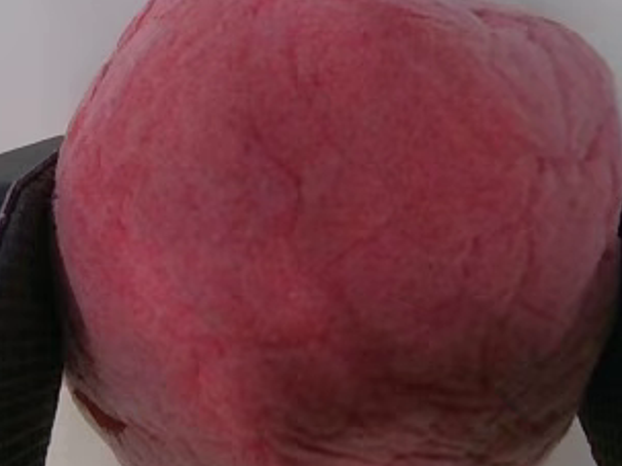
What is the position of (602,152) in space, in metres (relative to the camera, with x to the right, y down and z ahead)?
(0.025, -0.007, 0.072)

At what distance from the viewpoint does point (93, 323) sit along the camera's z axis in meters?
0.072

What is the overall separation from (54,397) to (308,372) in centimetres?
3.2

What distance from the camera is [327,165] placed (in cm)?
6.4

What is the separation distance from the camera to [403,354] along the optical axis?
0.212 feet

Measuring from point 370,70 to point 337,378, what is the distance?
0.024 meters

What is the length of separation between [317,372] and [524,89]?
1.12 inches

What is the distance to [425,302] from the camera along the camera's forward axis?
0.064 m

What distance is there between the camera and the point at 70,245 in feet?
0.235

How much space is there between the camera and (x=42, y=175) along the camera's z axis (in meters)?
0.079

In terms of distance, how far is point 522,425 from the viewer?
0.073m

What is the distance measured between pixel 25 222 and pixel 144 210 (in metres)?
0.014

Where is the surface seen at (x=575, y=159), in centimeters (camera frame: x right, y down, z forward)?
(2.2, -0.6, 6.9)

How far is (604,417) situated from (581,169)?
0.094ft

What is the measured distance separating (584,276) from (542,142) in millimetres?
12

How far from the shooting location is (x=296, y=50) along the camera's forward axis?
66mm

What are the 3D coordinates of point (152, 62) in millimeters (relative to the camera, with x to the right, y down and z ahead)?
(-14, -15, 70)

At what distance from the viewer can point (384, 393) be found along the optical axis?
0.065m
